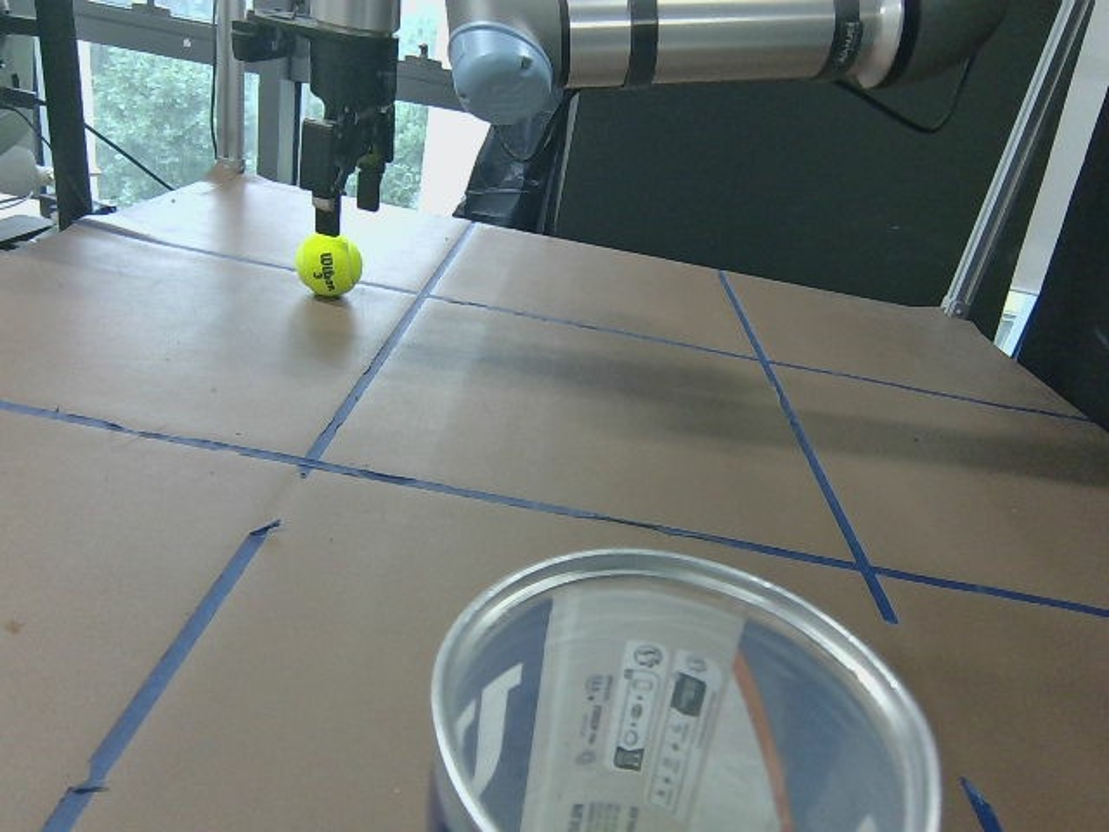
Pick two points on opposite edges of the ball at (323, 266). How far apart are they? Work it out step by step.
True span: about 6.5 cm
Edges: (297, 266), (361, 266)
Span in pixels = 361 - 297 = 64 px
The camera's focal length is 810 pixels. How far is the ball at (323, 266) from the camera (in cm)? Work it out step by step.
Depth = focal length * true span / span in pixels = 810 * 6.5 / 64 = 82.3 cm
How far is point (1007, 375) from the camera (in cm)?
107.1
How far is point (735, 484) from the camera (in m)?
0.65
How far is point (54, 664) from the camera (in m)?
0.37
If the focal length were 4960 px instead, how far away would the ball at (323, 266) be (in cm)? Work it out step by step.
Depth = focal length * true span / span in pixels = 4960 * 6.5 / 64 = 503.8 cm
